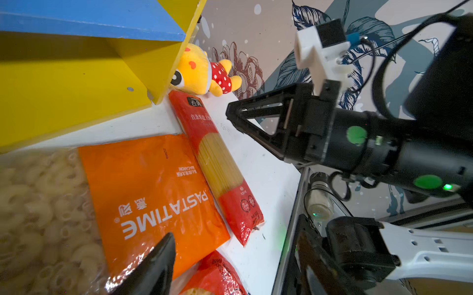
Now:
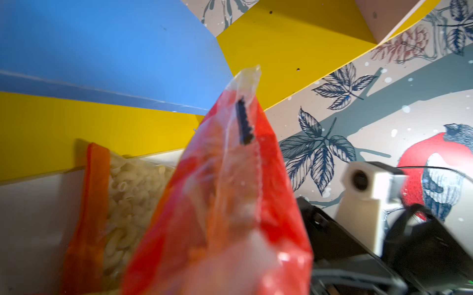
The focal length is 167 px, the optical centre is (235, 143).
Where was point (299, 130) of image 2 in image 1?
hidden
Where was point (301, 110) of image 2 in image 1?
[295, 7]
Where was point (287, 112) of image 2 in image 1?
[276, 20]
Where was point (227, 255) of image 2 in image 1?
moved
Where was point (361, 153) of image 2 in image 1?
[403, 30]
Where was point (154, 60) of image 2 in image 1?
out of view
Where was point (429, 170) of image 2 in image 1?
out of view
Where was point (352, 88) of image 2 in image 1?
out of view
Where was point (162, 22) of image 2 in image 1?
out of view
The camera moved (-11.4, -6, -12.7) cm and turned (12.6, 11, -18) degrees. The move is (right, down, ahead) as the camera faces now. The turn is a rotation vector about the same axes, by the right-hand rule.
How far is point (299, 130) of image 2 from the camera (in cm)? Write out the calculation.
Match in image 1: hidden, so can't triangulate
Depth ≈ 66.6 cm
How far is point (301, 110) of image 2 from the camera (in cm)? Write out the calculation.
Match in image 1: (295, 7)
Lens distortion: small, but non-square pixels can throw off triangulation
Depth ≈ 65.8 cm
